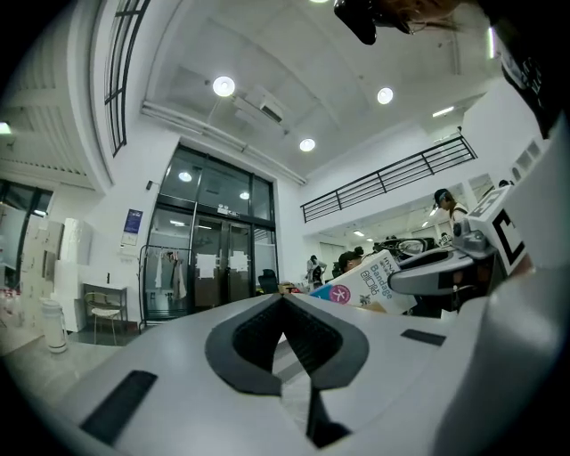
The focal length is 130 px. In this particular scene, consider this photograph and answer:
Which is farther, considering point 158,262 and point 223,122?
point 223,122

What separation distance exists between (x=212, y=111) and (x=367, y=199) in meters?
5.139

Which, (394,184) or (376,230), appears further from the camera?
(376,230)

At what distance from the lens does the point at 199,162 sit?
10.632ft

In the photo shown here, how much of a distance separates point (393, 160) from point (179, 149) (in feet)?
20.372

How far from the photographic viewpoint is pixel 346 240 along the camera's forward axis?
6940 millimetres

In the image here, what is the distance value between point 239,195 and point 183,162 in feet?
6.076

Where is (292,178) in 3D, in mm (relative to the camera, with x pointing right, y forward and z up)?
(447, 5266, 2047)

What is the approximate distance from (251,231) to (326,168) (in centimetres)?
375.9

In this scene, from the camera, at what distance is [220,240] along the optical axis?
317.4 cm

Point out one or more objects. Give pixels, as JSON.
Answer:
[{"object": "bandage box", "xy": [367, 281]}]

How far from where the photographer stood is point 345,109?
3420 mm

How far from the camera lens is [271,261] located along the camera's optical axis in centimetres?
412.0

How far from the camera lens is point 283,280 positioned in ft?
12.720

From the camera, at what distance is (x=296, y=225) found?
4.877 meters

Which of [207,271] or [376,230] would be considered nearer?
[207,271]

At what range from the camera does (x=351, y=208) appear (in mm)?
3967

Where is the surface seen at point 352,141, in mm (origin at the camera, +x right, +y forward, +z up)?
(2646, 4182, 3291)
